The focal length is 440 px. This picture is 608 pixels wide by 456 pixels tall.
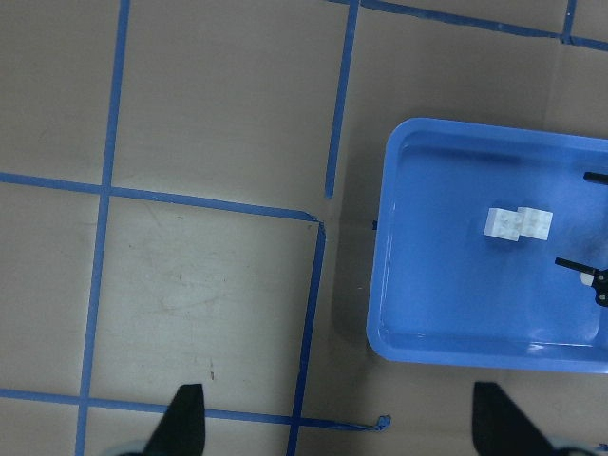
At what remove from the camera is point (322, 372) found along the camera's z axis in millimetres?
499

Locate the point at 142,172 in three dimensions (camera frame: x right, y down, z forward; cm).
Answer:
(-17.6, -5.7, 46.5)

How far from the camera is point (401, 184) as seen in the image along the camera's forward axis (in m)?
0.484

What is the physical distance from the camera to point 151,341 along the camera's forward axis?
481 mm

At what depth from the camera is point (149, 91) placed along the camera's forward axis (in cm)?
45.4

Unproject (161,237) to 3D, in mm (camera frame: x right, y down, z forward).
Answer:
(-160, 12, 472)

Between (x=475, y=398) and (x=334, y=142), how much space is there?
0.371 meters

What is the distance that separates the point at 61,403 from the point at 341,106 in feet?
1.443

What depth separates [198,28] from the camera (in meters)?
0.448

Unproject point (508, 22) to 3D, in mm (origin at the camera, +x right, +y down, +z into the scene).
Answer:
(210, -218, 473)

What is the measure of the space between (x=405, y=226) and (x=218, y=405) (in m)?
0.286

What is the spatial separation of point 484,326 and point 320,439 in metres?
0.226

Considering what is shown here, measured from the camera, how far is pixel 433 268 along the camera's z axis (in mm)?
493

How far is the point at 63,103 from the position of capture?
449 millimetres

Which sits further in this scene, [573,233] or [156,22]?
[573,233]

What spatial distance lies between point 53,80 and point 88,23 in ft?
0.220

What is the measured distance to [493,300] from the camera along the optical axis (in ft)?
1.640

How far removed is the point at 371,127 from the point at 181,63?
207 millimetres

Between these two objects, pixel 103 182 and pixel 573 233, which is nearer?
pixel 103 182

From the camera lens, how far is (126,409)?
1.598 feet
